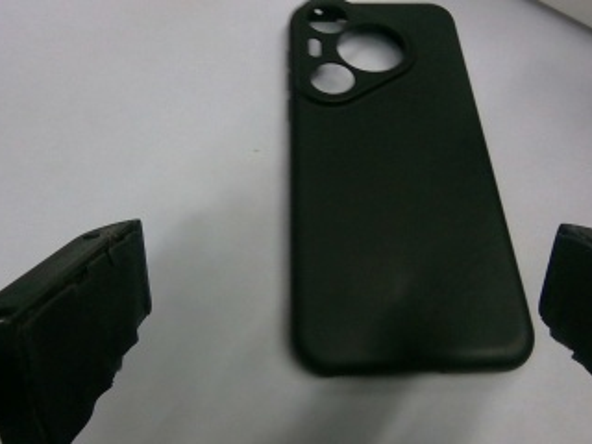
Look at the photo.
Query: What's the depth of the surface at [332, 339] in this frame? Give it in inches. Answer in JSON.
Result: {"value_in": 4.9}
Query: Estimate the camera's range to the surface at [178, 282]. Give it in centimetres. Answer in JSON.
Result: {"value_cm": 14.1}
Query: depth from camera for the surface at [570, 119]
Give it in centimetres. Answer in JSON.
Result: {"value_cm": 17.0}
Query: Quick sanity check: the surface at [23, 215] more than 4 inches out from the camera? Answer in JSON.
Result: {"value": true}
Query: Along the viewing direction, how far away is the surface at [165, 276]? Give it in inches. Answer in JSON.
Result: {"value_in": 5.6}
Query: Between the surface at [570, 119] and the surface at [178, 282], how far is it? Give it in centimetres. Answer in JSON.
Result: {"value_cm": 17.6}
